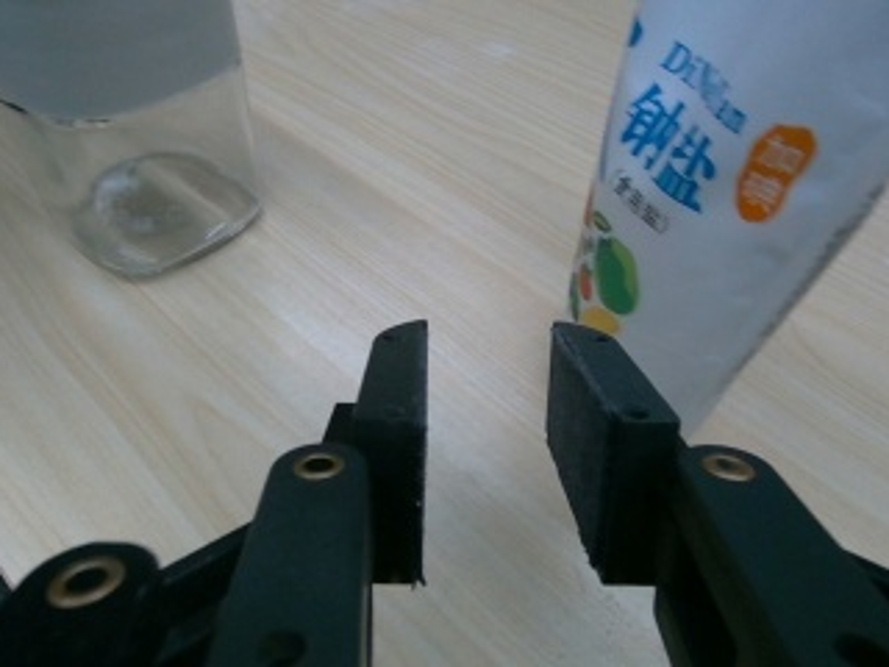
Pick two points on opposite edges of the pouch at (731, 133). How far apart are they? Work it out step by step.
Physical size ≈ 5.8 cm
Endpoints: (625, 59), (859, 224)
Size in pixels = sqrt((859 - 625)^2 + (224 - 59)^2) = 286 px
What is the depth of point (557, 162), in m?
0.298
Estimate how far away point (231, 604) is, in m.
0.051
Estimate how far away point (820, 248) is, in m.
0.111
